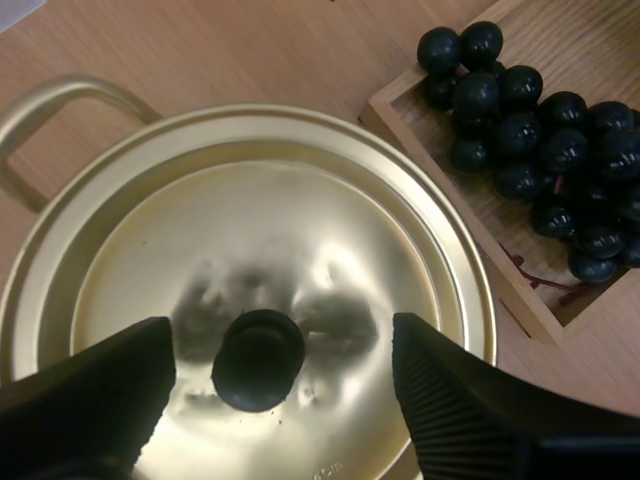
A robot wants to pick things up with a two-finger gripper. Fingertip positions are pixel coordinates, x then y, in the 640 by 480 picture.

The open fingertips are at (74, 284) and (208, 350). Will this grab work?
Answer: No

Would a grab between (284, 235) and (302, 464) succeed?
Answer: Yes

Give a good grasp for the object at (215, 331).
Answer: [[167, 327], [363, 348]]

